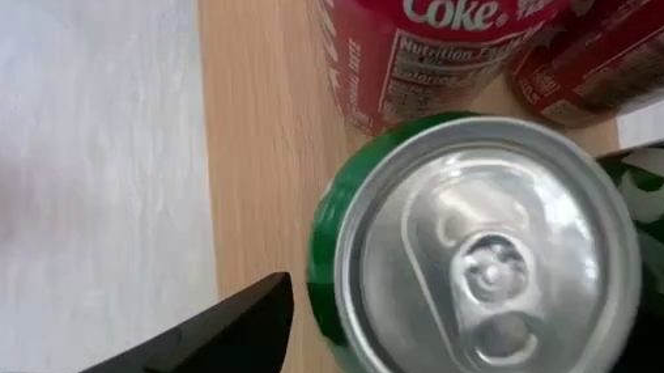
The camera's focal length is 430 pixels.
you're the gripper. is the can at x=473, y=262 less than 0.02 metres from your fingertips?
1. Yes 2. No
2.
